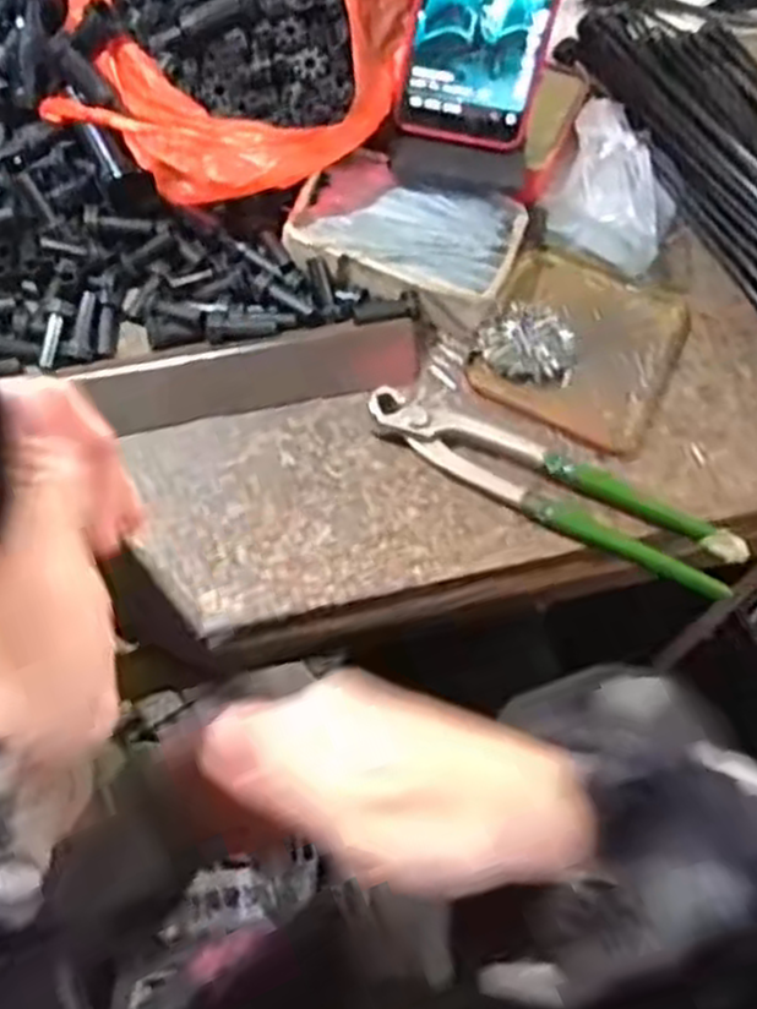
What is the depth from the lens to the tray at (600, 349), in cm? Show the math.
Edge pixels: (497, 307), (667, 389)
Physical span parallel to the image plane ≈ 10.9 cm
Span in pixels = sqrt((667 - 497)^2 + (389 - 307)^2) = 189 px
Focal length ≈ 980 px
Distance from the camera = focal length * physical span / span in pixels = 980 * 10.9 / 189 = 56.5 cm
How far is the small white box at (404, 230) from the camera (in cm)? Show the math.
Edge pixels: (301, 191), (511, 275)
Physical span parallel to the image plane ≈ 13.3 cm
Span in pixels = sqrt((511 - 301)^2 + (275 - 191)^2) = 226 px
Distance from the camera = focal length * physical span / span in pixels = 980 * 13.3 / 226 = 57.7 cm
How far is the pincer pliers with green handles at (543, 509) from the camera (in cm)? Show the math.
Edge pixels: (368, 401), (746, 564)
Physical span parallel to the image plane ≈ 21.3 cm
Span in pixels = sqrt((746 - 368)^2 + (564 - 401)^2) = 412 px
Distance from the camera = focal length * physical span / span in pixels = 980 * 21.3 / 412 = 50.7 cm
